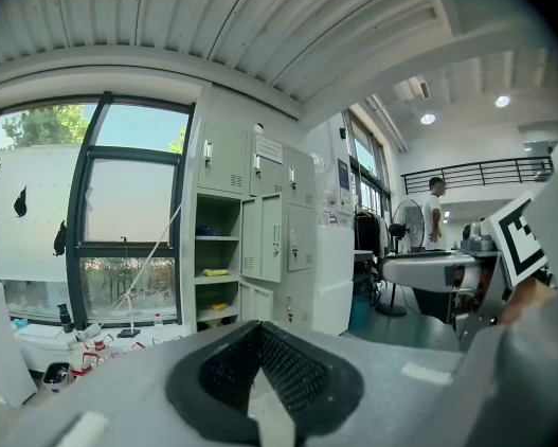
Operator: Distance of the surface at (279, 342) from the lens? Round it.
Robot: 8 cm
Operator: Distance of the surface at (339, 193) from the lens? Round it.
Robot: 231 cm
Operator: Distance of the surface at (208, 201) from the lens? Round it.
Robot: 89 cm
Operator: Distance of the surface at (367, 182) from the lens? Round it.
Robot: 392 cm
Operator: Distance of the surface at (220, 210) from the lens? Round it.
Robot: 117 cm
